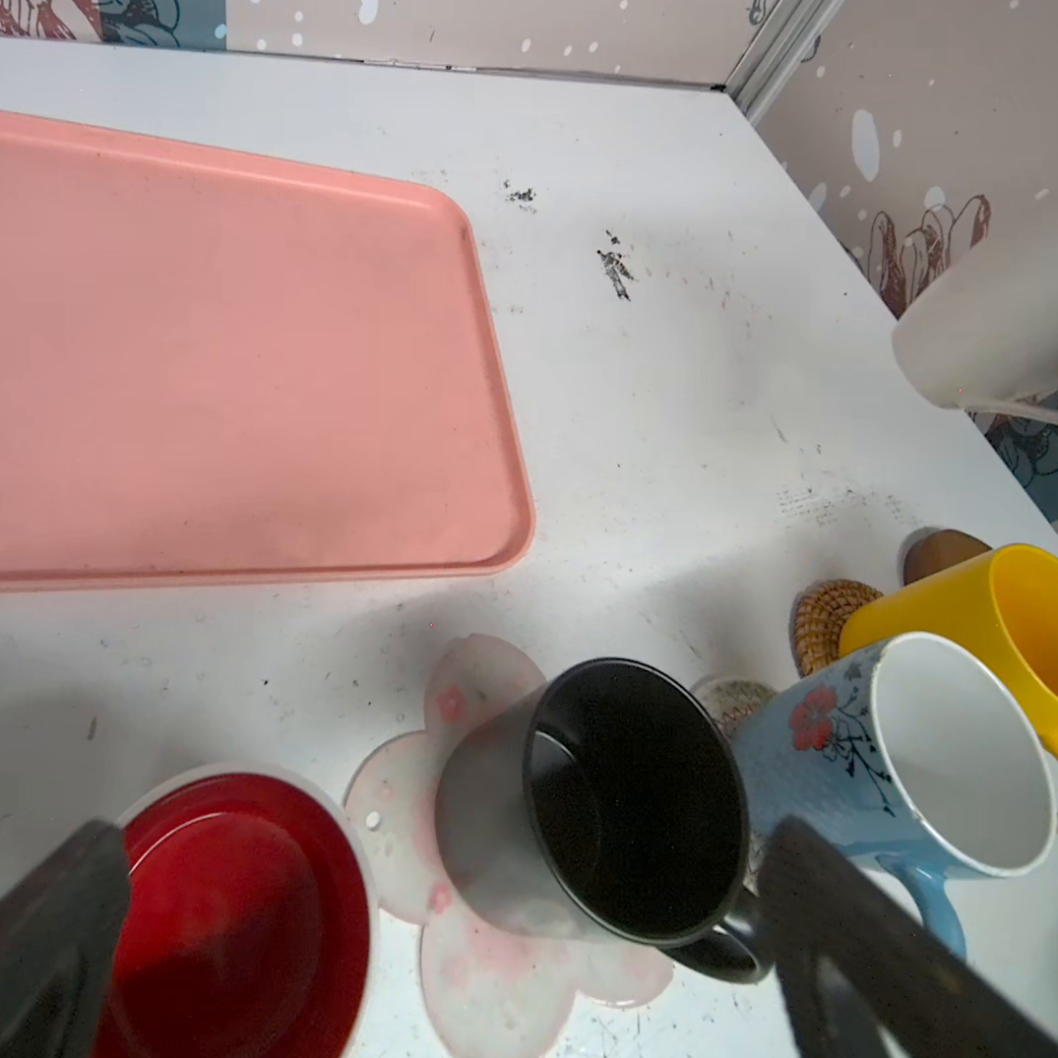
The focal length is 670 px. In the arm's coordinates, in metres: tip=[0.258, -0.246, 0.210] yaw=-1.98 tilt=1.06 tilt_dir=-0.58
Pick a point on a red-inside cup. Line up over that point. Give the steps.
Red-inside cup: at (242, 957)
Where the gripper would land: (277, 900)
Gap right in the picture: about -0.009 m
Gap up in the picture: about -0.016 m
Picture right, in the arm's axes = (cos(yaw), sin(yaw)) = (cos(-1.98), sin(-1.98)) = (-0.398, -0.917)
Picture up, in the arm's axes = (-sin(yaw), cos(yaw)) = (0.917, -0.398)
Move = gap right * picture right + gap up * picture up = -0.009 * (-0.398, -0.917) + (-0.016) * (0.917, -0.398) = (-0.011, 0.015) m
Target = tip + move = (0.258, -0.246) + (-0.011, 0.015) = (0.247, -0.231) m
Distance to move = sqrt((-0.011)^2 + 0.015^2) = 0.019 m
Lined up before the move (within 0.02 m)? 0.019 < 0.02, so yes
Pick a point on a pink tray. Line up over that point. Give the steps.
Pink tray: at (32, 353)
Where the gripper would land: (277, 900)
Gap right in the picture: about -0.145 m
Gap up in the picture: about 0.215 m
Picture right, in the arm's axes = (cos(yaw), sin(yaw)) = (cos(-1.98), sin(-1.98)) = (-0.398, -0.917)
Picture up, in the arm's axes = (-sin(yaw), cos(yaw)) = (0.917, -0.398)
Move = gap right * picture right + gap up * picture up = -0.145 * (-0.398, -0.917) + 0.215 * (0.917, -0.398) = (0.255, 0.047) m
Target = tip + move = (0.258, -0.246) + (0.255, 0.047) = (0.513, -0.199) m
Distance to move = sqrt(0.255^2 + 0.047^2) = 0.259 m
Lined up before the move (within 0.02 m)? 0.259 >= 0.02, so no
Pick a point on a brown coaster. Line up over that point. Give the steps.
Brown coaster: at (833, 599)
Where the gripper would land: (277, 900)
Gap right in the picture: about 0.320 m
Gap up in the picture: about 0.150 m
Picture right, in the arm's axes = (cos(yaw), sin(yaw)) = (cos(-1.98), sin(-1.98)) = (-0.398, -0.917)
Picture up, in the arm's axes = (-sin(yaw), cos(yaw)) = (0.917, -0.398)
Move = gap right * picture right + gap up * picture up = 0.320 * (-0.398, -0.917) + 0.150 * (0.917, -0.398) = (0.010, -0.353) m
Target = tip + move = (0.258, -0.246) + (0.010, -0.353) = (0.268, -0.599) m
Distance to move = sqrt(0.010^2 + (-0.353)^2) = 0.353 m
Lined up before the move (within 0.02 m)? 0.353 >= 0.02, so no
